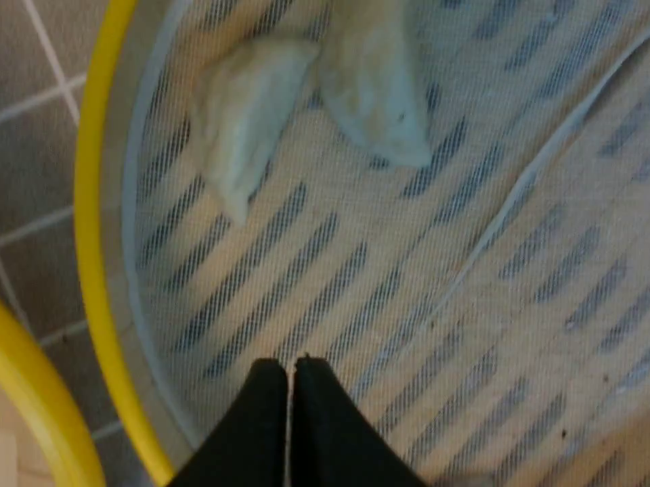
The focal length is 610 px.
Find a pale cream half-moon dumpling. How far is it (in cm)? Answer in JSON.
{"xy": [246, 90], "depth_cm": 18.5}
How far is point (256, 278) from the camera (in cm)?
20.3
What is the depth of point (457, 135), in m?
0.196
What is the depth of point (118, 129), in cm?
17.9
